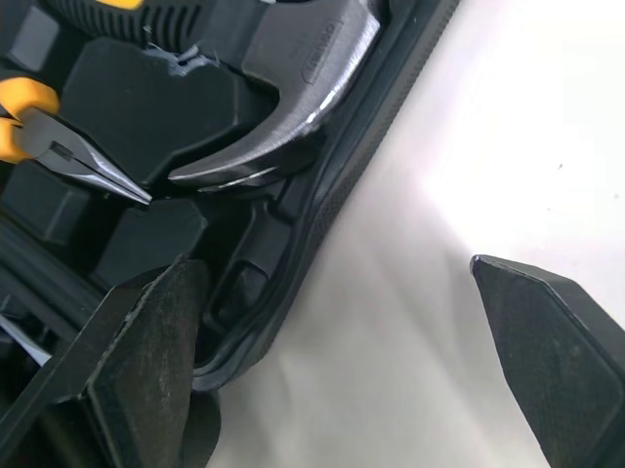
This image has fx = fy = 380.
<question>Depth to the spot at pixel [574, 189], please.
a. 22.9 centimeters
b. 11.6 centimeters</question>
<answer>b</answer>
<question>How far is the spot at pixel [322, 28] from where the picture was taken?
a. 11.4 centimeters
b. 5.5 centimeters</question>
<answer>a</answer>
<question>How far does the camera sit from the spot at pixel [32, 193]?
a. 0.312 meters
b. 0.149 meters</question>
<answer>b</answer>
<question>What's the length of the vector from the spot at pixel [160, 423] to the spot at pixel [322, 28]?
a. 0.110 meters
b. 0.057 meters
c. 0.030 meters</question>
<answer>a</answer>
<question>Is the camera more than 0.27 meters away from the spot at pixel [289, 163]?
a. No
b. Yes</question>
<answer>a</answer>
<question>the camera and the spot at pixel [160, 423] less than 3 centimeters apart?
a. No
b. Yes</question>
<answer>a</answer>
